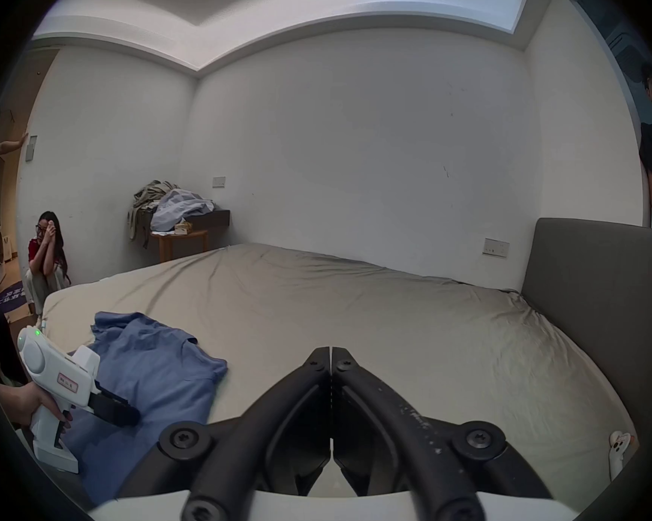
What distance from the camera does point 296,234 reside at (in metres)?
1.50

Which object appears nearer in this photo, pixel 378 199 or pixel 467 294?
pixel 467 294

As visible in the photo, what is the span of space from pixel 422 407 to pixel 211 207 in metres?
1.72

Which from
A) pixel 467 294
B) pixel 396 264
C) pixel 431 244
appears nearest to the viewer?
pixel 467 294

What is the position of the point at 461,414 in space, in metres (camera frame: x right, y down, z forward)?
(0.263, 0.309, 0.292)

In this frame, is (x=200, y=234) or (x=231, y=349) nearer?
(x=231, y=349)

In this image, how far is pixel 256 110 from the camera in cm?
143.4

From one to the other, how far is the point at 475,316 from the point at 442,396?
1.696 ft

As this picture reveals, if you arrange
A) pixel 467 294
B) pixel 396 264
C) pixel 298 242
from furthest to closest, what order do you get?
pixel 298 242 → pixel 396 264 → pixel 467 294

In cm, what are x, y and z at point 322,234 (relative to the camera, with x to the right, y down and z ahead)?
(-2.1, -17.5, 142.1)

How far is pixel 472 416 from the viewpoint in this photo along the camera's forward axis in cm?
28.0

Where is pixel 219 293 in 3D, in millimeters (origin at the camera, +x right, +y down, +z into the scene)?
(-393, 123, 720)

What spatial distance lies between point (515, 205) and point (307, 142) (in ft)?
4.70

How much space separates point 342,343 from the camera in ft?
1.76

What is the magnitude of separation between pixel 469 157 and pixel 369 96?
75.5cm

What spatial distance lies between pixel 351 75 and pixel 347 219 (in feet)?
3.48

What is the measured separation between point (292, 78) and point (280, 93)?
15.8 centimetres

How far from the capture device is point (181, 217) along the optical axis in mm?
1196

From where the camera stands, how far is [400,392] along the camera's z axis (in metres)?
0.37

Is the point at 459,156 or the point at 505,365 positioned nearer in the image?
the point at 505,365

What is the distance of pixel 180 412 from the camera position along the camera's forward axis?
248 millimetres

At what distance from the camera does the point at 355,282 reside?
1001mm

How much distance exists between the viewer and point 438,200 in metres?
1.11
